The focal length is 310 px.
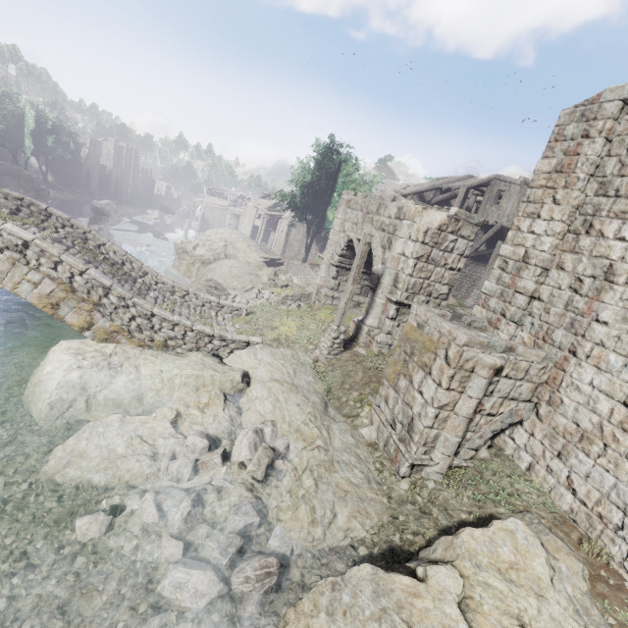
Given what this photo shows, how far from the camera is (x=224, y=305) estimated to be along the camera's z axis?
1526cm

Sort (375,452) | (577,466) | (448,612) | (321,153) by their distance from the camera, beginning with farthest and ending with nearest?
(321,153) > (375,452) > (577,466) > (448,612)

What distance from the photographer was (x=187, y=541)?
582 cm

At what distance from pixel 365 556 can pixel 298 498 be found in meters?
1.59

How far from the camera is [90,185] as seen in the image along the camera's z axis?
65.0 meters

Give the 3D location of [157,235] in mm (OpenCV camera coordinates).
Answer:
(-24268, -12096, 48688)

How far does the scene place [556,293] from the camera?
7352mm

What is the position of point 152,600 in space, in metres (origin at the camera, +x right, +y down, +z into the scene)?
(-2.58, 4.57, 5.02)

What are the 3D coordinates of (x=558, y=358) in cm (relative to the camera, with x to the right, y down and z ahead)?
(554, 101, 711)

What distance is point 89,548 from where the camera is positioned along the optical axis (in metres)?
5.63

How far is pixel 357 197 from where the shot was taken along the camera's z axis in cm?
1591

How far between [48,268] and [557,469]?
46.2ft

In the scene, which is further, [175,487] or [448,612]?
[175,487]

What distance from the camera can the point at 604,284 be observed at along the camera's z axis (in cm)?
652

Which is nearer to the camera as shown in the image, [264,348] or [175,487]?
[175,487]

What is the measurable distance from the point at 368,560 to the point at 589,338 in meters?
6.33

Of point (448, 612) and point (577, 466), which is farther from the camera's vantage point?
point (577, 466)

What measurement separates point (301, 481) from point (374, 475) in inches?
73.5

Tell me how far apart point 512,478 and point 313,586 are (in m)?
4.99

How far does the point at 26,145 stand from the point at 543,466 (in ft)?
216

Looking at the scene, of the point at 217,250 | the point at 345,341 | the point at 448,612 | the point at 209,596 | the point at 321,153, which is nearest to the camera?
the point at 448,612

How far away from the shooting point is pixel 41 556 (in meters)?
5.41

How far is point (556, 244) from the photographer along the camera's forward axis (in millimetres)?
7379
